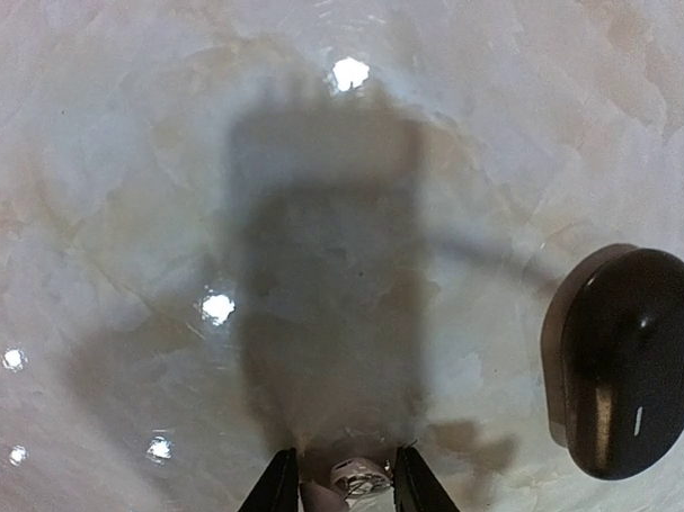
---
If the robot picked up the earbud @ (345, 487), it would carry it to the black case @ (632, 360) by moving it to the right in the frame.
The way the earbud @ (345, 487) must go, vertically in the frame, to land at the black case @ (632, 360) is up.
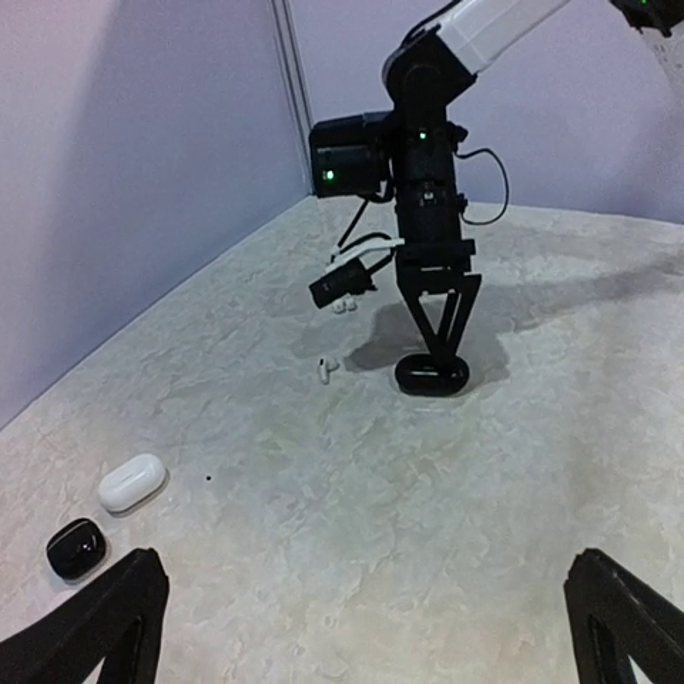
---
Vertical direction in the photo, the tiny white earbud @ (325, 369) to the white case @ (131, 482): down.
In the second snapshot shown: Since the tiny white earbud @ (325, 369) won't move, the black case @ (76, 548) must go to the right in the image to meet it.
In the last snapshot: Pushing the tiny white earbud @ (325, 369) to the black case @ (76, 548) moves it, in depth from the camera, closer
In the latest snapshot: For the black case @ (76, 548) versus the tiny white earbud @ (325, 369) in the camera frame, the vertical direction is down.
